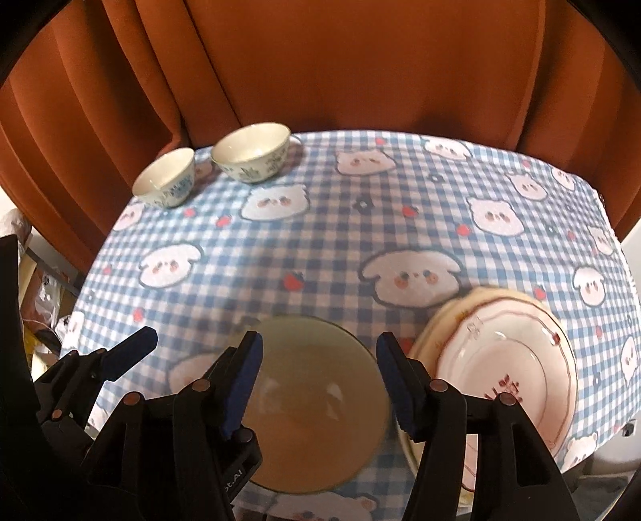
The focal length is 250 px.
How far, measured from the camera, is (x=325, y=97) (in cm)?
37.3

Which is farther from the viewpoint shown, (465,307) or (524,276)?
(524,276)

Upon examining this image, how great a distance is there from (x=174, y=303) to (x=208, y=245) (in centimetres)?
9.2

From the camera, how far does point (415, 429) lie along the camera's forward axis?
6.3 centimetres

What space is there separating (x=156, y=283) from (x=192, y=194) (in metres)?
0.182

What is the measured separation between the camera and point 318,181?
357 millimetres

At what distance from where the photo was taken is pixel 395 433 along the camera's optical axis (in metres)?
0.181

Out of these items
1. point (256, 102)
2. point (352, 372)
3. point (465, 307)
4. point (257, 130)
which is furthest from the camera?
point (256, 102)

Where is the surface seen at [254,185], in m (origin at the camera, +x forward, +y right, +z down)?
(0.370, -0.104, -0.144)

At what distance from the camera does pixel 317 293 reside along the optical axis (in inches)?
10.30

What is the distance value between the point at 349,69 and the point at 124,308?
526mm

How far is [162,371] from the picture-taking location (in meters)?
0.228

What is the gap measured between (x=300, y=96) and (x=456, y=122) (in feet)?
1.011

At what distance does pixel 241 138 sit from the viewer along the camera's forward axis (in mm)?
355

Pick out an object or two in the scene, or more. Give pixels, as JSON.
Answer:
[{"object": "olive-green plate", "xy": [321, 405]}]

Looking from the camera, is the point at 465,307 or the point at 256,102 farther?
the point at 256,102

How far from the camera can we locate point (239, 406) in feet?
0.255

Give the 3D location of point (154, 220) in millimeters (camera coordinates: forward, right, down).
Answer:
(365, -294, -98)
